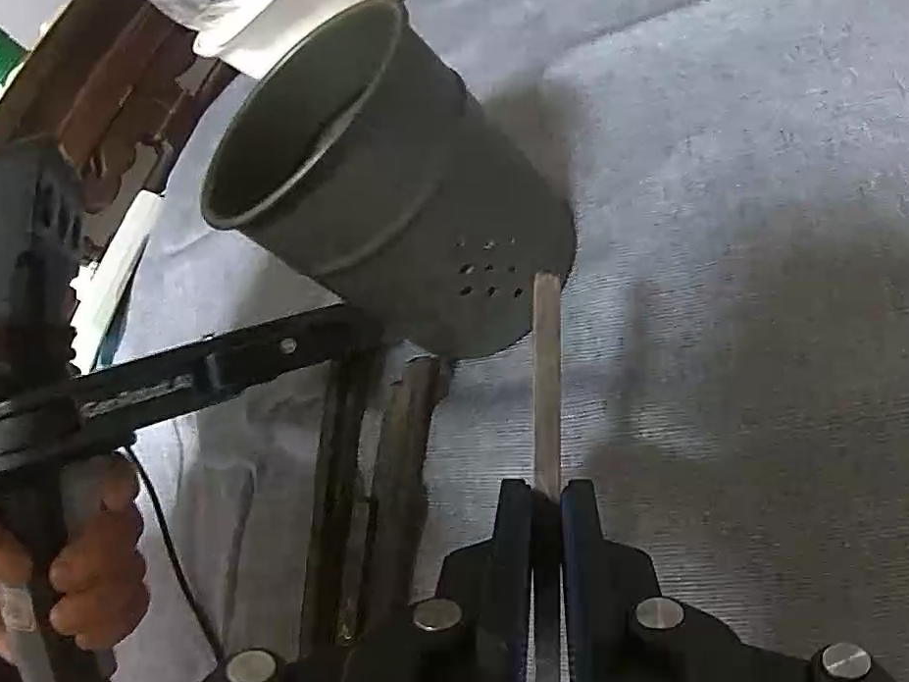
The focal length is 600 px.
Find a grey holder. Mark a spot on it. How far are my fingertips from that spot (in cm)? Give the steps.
Where the fingertips would meet: at (544, 503), depth ≈ 12.9 cm
Grey holder: at (362, 161), depth ≈ 13.2 cm
Ahead = object depth - fingertip depth = 13.2 - 12.9 = 0.3 cm
Right of the fingertips ≈ -4.2 cm
Down from the fingertips ≈ -7.8 cm
Total distance = √(ahead² + right² + down²) = √(0.3² + (-4.2)² + (-7.8)²) = 8.9 cm
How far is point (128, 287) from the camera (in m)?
0.416
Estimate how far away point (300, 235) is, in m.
0.141
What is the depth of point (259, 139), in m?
0.173
